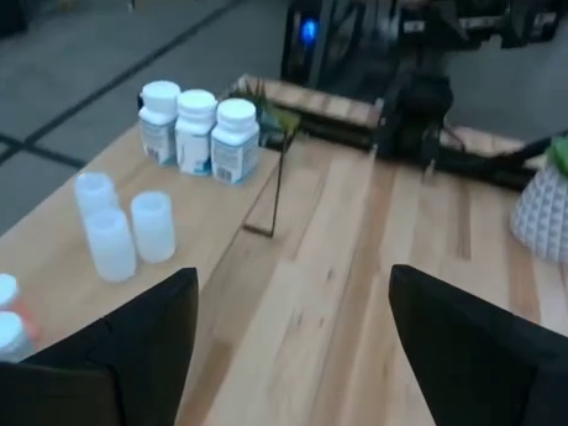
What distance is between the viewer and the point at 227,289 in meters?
0.520

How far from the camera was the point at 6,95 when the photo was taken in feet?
7.538

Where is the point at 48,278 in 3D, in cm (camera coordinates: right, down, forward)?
(-20.0, 5.6, 32.5)

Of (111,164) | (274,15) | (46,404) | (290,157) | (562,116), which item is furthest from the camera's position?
(274,15)

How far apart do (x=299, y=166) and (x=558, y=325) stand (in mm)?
453

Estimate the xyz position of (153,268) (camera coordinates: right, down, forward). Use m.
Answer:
(-0.116, 0.049, 0.349)

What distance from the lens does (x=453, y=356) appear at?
0.261 feet

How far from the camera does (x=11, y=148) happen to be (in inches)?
75.98

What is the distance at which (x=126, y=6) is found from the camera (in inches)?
144.83

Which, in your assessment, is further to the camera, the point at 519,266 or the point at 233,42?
the point at 233,42

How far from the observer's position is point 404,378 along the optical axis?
46.3cm

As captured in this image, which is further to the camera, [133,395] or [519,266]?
[519,266]

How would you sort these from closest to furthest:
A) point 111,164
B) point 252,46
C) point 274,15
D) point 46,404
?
point 46,404 → point 111,164 → point 252,46 → point 274,15

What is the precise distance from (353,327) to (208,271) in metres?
0.233

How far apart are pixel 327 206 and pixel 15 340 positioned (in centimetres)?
50.8

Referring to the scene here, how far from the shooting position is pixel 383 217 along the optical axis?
2.180 feet

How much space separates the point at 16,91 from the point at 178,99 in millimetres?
2551

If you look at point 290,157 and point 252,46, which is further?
point 252,46

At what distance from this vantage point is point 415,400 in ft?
1.462

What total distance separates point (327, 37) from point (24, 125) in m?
1.766

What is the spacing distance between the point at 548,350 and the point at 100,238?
29.5cm

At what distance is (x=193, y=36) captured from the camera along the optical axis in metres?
3.279

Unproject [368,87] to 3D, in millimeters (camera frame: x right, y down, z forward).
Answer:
(552, -833, 2692)
